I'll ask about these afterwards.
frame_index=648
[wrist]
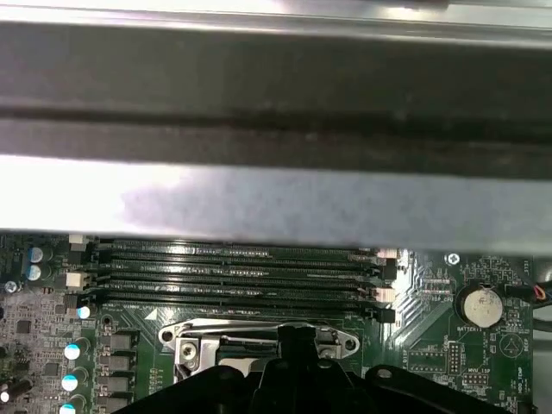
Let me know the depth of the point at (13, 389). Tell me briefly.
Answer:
Maybe 16.5 centimeters.
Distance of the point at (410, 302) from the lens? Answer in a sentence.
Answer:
The camera is 17.7 centimeters from the point at (410, 302).
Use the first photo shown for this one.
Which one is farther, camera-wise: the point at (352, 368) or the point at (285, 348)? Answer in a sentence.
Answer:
That would be the point at (352, 368).
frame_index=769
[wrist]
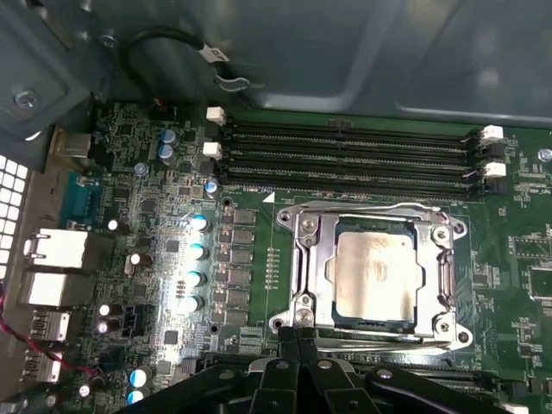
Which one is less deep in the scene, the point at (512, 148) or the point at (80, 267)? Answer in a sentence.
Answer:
The point at (80, 267) sits closer.
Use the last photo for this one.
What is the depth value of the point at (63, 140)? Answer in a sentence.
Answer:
The point at (63, 140) sits about 16.6 centimeters away.
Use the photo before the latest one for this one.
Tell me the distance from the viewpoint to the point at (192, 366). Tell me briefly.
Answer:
16.9 centimeters from the camera.
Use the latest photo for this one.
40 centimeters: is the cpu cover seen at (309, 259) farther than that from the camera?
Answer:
no
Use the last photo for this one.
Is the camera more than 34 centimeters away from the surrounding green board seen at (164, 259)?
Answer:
no
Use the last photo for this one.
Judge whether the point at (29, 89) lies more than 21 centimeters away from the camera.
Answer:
no
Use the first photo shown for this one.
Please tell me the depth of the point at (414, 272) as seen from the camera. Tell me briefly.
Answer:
17.8 centimeters.
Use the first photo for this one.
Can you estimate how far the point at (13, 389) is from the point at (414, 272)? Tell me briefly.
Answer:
Close to 20.8 centimeters.
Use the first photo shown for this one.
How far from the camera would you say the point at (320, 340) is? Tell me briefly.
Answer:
About 17.0 centimeters from the camera.
